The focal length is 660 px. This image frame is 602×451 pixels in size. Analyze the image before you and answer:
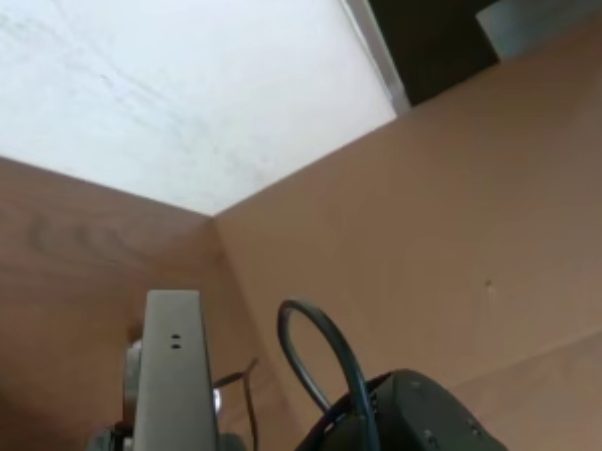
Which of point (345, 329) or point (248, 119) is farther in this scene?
point (345, 329)

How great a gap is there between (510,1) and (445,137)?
210 mm

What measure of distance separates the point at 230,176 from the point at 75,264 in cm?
38.5

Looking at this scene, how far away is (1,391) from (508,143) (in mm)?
803

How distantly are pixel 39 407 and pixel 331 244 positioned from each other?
0.646m

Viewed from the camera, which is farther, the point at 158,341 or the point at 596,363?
the point at 596,363

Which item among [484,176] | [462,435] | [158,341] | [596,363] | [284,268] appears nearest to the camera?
[158,341]

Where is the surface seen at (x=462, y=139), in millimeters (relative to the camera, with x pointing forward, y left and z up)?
(1049, -236, 129)

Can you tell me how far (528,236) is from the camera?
1.008 meters

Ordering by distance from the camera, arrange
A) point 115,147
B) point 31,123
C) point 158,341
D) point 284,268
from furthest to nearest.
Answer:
point 284,268 > point 115,147 > point 31,123 > point 158,341

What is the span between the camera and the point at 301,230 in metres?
1.110

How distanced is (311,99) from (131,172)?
0.823 feet

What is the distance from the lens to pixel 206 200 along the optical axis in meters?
1.071

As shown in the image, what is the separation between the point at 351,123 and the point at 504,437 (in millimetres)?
507

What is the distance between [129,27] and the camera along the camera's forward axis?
0.537 m

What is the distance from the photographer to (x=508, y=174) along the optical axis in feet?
3.359

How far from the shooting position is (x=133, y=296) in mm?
764

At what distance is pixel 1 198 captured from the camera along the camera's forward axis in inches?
23.44

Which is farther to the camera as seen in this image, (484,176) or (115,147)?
(484,176)

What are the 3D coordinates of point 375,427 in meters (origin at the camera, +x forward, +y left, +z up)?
(0.230, -0.024, -0.069)

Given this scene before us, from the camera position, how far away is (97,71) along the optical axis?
1.886 ft

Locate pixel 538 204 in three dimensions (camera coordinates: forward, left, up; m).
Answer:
(1.008, -0.332, 0.030)

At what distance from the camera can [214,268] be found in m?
1.072
